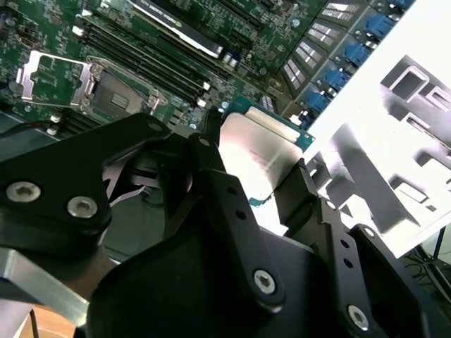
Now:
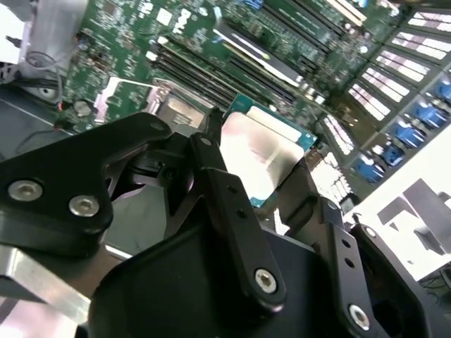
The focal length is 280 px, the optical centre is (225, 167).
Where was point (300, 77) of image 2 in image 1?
[219, 48]
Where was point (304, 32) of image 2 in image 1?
[233, 5]
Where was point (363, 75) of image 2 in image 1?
[297, 50]
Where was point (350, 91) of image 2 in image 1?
[285, 67]
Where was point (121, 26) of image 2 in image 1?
[47, 0]
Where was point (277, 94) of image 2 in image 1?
[213, 71]
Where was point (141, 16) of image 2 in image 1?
out of view
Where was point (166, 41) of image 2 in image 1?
[90, 14]
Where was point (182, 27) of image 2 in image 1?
[109, 0]
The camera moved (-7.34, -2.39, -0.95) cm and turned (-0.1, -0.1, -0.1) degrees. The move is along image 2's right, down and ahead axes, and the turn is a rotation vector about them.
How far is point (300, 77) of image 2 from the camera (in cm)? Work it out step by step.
Same point in image 1: (219, 48)
Lens distortion: small
Corrected for the turn = (219, 48) rotated by (0.1, 0.1, 0.1) degrees = (220, 47)
Shift in x = 220 - 300 = -80 px
Pixels from centre = 220 - 225 = -5 px
Depth = (focal length · move right - pixels from centre · move ahead) / shift = (280 · (-7.34) - (-5) · (-0.95)) / (-80) = (-2055.2 - 4.75) / (-80) = -2059.95 / (-80) = 25.7 cm
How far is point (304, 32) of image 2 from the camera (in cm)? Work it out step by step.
Same point in image 1: (233, 5)
Lens distortion: small
Corrected for the turn = (233, 5) rotated by (0.1, 0.1, 0.1) degrees = (234, 4)
Shift in x = 234 - 304 = -70 px
Pixels from centre = 234 - 225 = 9 px
Depth = (focal length · move right - pixels from centre · move ahead) / shift = (280 · (-7.34) - 9 · (-0.95)) / (-70) = (-2055.2 - (-8.55)) / (-70) = -2046.65 / (-70) = 29.2 cm
